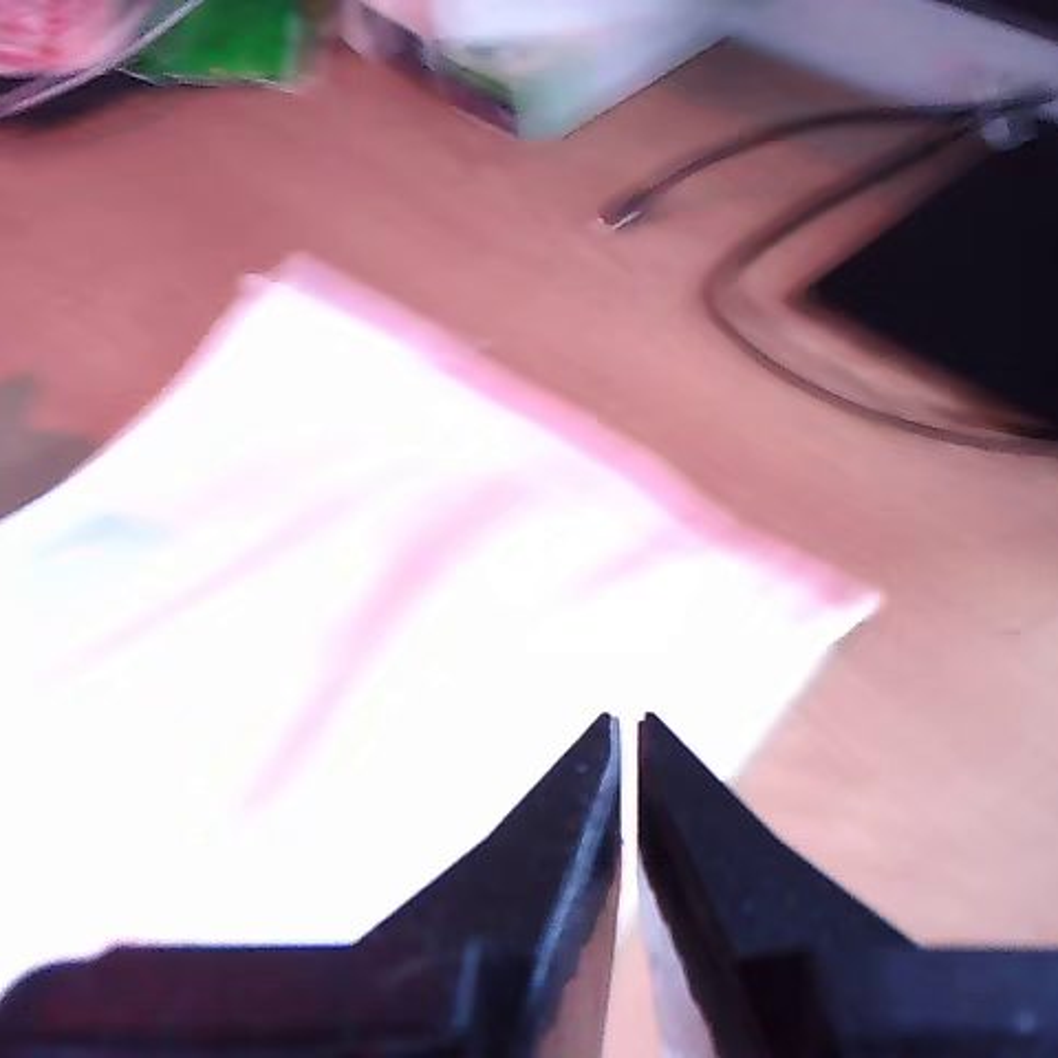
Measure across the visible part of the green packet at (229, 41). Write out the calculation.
Physical size ≈ 7.8 cm
Endpoints: (157, 41), (316, 41)
Size in pixels = 316 - 157 = 159 px
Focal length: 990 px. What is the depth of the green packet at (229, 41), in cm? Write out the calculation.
Depth = focal length * physical size / size in pixels = 990 * 7.8 / 159 = 48.6 cm
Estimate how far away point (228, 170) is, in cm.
46.9
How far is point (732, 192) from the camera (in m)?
0.443
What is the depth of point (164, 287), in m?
0.414
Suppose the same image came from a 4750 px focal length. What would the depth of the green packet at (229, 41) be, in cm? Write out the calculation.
Depth = focal length * physical size / size in pixels = 4750 * 7.8 / 159 = 233.0 cm
